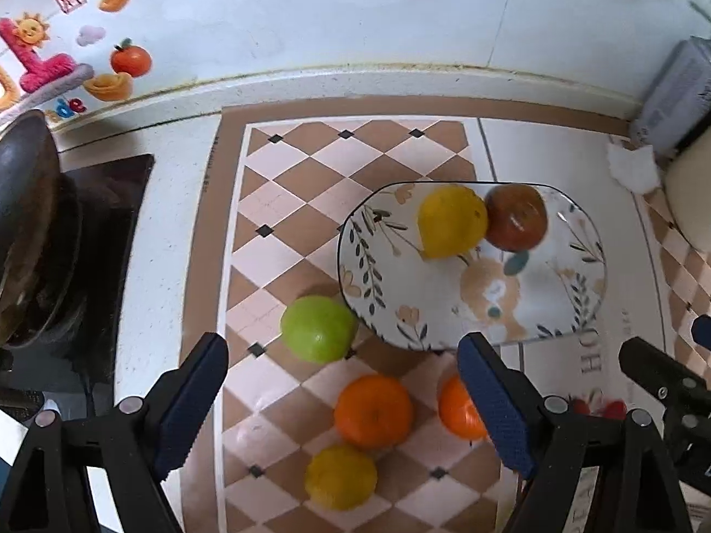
the green fruit at 317,329 width (cm): 5.9
straight-line distance the lemon at 451,218 to the patterned plate at 545,291 (cm): 13.5
distance between the green fruit at 317,329 and the dark stove at 69,366 (cm): 32.7
the green fruit at 317,329 camera distance (cm): 25.1
